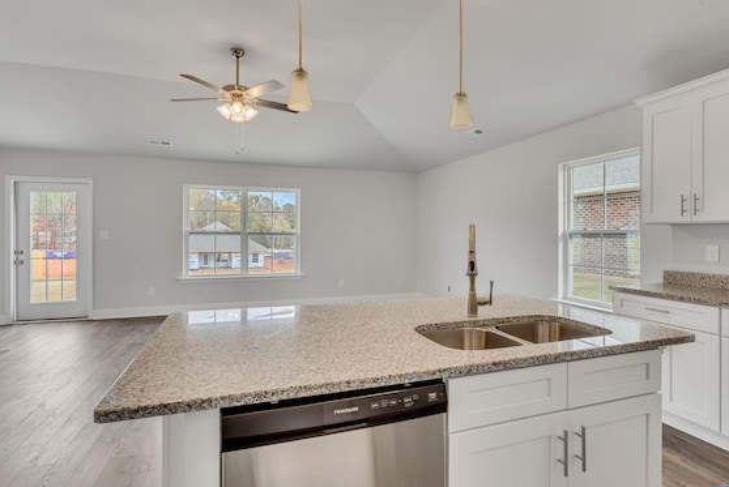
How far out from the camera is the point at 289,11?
9.47 ft

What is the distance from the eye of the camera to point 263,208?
6.45 m

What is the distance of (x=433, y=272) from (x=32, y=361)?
5.24m

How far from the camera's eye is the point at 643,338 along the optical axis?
4.70 ft

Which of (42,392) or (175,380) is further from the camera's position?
(42,392)

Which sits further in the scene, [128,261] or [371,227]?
[371,227]

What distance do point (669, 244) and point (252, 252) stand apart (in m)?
5.38

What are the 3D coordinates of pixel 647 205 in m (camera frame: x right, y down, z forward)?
(2.09, -0.28, 2.85)

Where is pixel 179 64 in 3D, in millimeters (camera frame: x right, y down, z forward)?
(-1769, -1718, 3787)

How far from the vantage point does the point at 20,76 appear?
400cm

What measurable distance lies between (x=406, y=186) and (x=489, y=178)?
2.15m

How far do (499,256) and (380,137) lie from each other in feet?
7.93

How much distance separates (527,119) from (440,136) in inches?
51.4

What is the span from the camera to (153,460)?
235cm

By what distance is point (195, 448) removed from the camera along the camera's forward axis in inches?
38.8

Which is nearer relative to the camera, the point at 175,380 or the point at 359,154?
the point at 175,380

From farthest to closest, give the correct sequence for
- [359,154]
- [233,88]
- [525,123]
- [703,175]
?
1. [359,154]
2. [525,123]
3. [233,88]
4. [703,175]

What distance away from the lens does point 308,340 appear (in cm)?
147

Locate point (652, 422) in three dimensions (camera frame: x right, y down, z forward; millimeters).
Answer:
(1061, 658, 1438)

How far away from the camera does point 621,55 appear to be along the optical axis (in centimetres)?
276

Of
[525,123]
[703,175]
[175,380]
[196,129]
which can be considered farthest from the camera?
[196,129]

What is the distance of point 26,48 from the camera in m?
3.52

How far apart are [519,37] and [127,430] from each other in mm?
3936
